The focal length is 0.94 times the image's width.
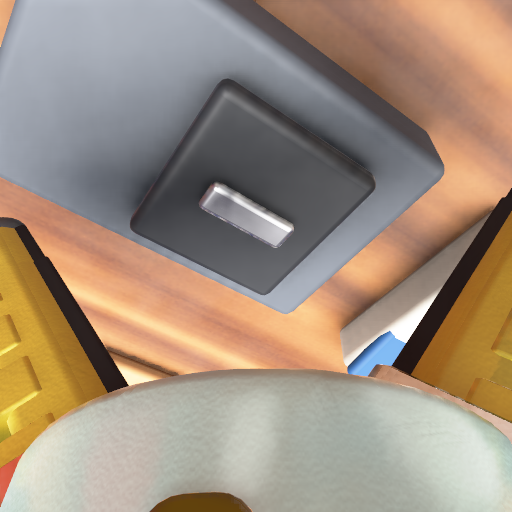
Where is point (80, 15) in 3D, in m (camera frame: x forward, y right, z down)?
(0.114, -0.041, -0.056)

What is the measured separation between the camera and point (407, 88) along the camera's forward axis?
15.0 cm

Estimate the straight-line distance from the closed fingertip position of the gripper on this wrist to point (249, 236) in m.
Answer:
0.03

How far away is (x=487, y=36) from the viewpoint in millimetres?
140

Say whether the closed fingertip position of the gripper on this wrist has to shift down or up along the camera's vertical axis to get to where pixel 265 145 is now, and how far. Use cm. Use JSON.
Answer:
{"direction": "up", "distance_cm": 2.3}

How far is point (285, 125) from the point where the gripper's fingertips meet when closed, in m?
0.03

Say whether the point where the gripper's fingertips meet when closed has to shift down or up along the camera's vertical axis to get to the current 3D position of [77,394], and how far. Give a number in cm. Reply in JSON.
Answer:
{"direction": "down", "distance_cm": 2.6}

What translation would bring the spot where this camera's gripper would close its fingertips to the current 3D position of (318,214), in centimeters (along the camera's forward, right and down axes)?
(2.2, 1.4, -0.6)

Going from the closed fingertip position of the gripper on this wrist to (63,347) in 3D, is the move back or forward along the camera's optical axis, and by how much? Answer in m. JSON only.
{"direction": "back", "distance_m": 0.039}

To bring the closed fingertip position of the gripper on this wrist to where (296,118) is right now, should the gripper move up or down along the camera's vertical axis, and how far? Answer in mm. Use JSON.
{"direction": "up", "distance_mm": 31}

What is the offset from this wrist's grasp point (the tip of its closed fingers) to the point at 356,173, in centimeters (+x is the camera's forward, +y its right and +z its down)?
(1.3, 2.4, -1.7)

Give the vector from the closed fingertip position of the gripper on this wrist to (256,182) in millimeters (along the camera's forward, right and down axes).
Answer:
(15, -4, -14)

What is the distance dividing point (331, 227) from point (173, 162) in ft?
0.16

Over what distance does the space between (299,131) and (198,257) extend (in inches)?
2.03

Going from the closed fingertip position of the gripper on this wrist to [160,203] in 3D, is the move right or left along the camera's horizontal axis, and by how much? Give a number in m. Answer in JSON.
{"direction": "left", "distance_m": 0.031}

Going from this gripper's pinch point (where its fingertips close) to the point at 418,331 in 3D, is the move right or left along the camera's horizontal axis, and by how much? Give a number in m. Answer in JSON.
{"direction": "right", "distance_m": 0.020}

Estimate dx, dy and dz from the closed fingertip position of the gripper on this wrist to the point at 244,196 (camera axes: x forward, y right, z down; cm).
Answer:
(1.6, -0.7, -1.1)

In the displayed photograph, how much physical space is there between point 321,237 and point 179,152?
4.9 centimetres

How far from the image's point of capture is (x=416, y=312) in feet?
0.62

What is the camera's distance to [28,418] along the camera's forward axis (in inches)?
2.71
